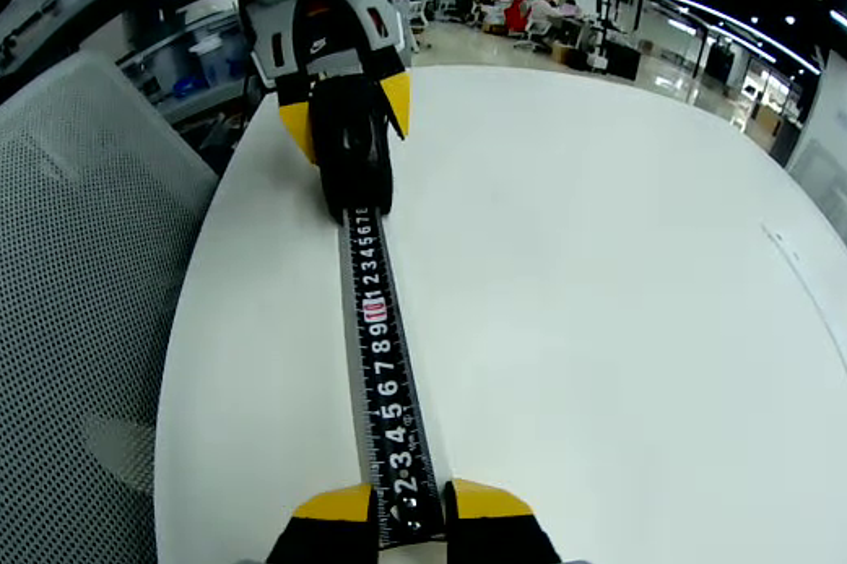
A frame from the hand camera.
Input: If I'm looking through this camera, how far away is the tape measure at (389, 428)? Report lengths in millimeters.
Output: 132 millimeters.
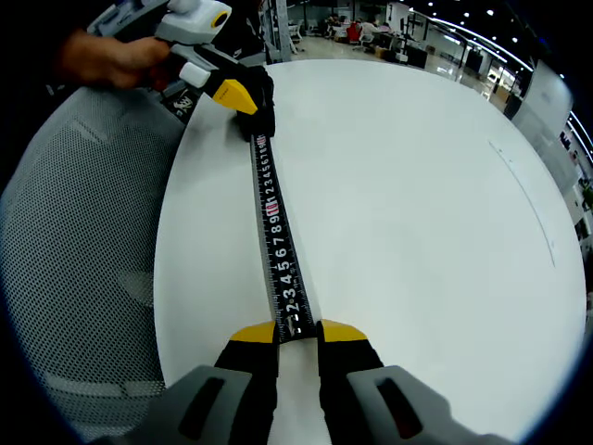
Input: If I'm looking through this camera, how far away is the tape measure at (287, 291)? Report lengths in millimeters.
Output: 128 millimeters.
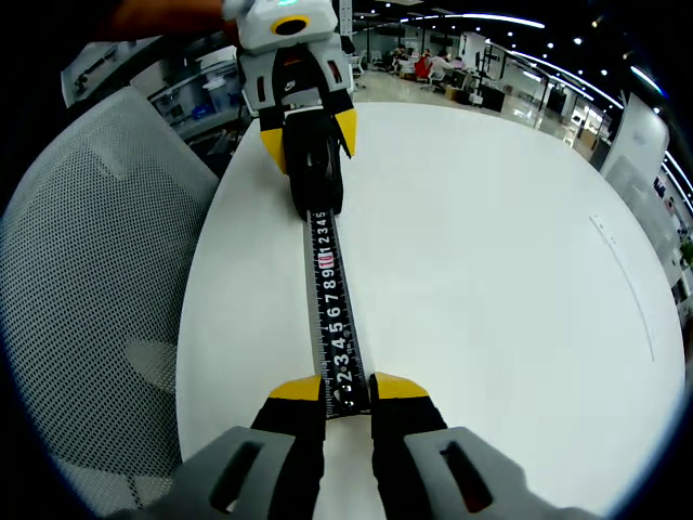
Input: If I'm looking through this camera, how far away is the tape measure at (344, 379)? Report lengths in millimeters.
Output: 117 millimeters.
